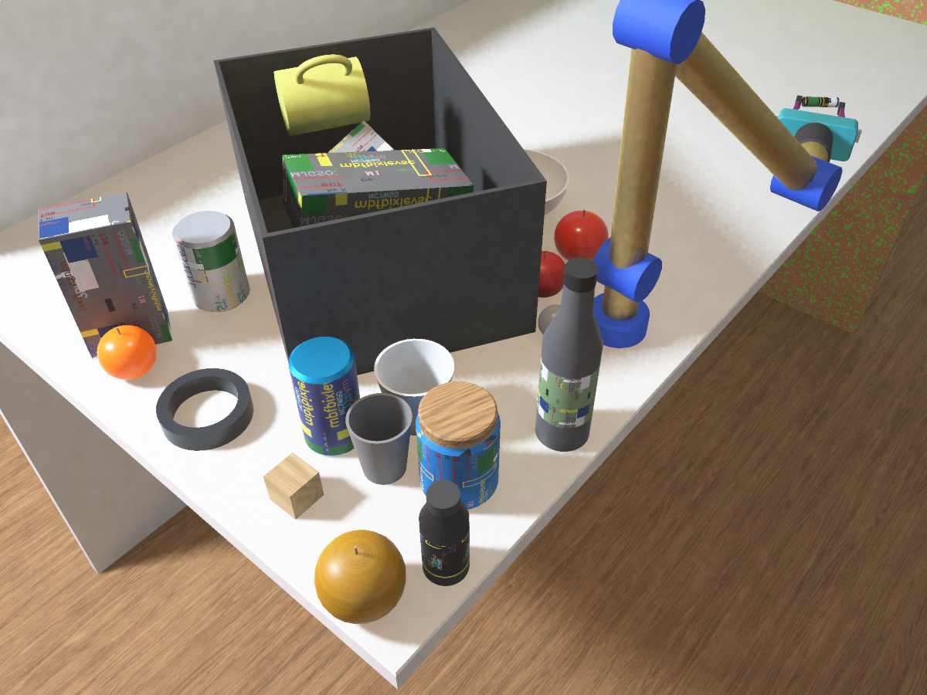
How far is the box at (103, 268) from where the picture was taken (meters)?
0.933 metres

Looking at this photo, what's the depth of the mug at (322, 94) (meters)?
1.040 metres

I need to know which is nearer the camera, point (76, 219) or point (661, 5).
point (661, 5)

